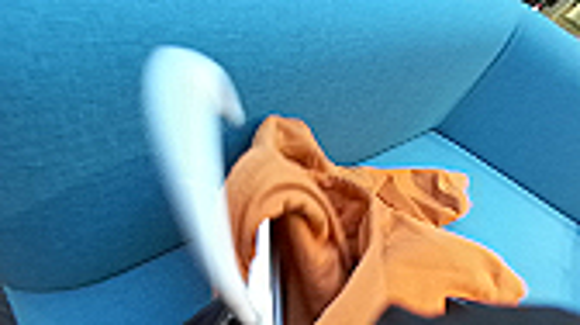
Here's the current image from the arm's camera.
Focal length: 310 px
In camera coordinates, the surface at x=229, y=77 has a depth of 25 centimeters.
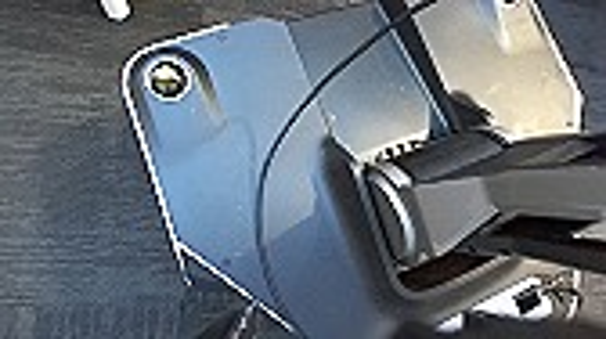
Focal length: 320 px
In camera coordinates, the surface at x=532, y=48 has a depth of 52 centimeters.
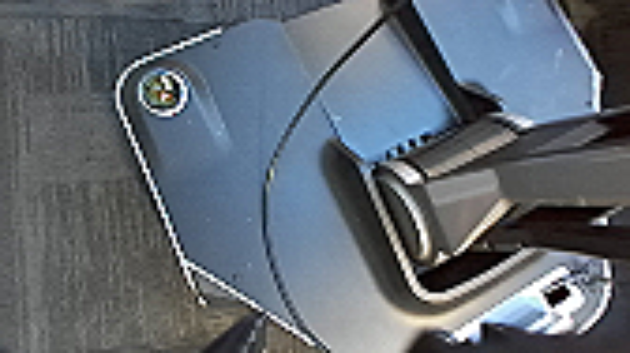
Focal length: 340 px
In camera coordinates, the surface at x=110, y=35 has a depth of 65 centimeters.
